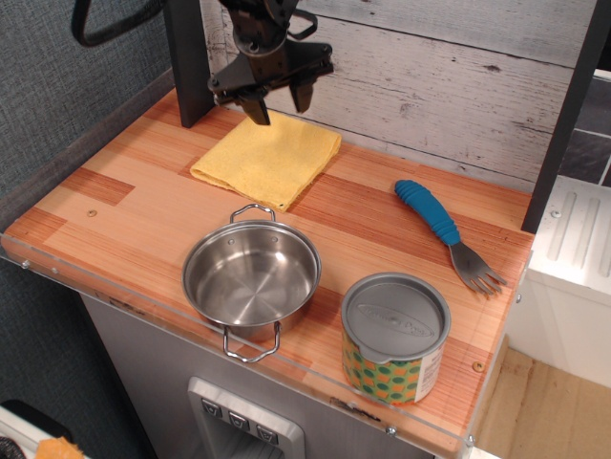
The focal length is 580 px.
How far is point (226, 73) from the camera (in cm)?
46.9
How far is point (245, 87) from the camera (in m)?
0.476
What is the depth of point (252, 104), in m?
0.486
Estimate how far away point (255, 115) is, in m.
0.504
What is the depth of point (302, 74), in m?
0.480
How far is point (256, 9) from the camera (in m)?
0.391
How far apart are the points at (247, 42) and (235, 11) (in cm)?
3.3
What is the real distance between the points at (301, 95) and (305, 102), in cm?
1.6
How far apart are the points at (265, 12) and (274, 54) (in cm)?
3.8
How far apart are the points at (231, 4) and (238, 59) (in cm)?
8.0
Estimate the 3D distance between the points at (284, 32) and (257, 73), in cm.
4.3
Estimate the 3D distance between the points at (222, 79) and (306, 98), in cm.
7.7
